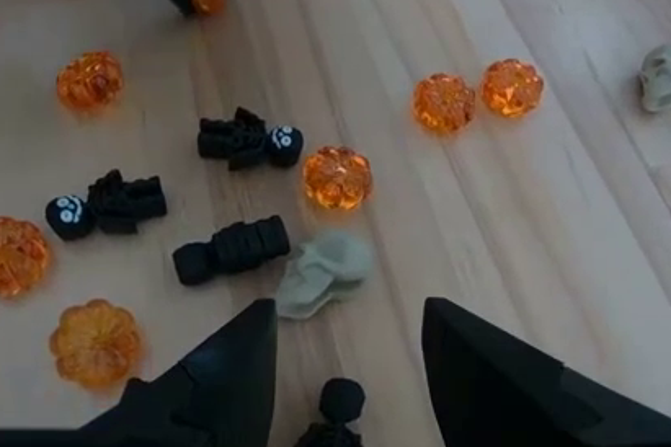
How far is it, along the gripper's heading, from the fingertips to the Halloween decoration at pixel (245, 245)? 5.0 cm.
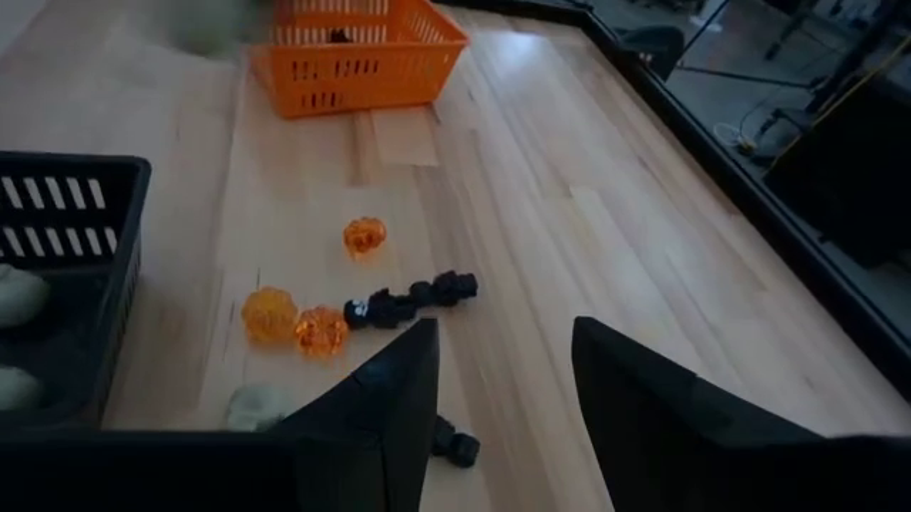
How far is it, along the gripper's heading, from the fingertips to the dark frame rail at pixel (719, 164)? 31.1 cm.
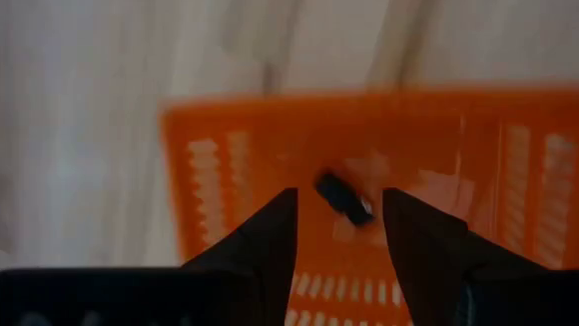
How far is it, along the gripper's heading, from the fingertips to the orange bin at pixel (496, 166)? 4.4 cm.
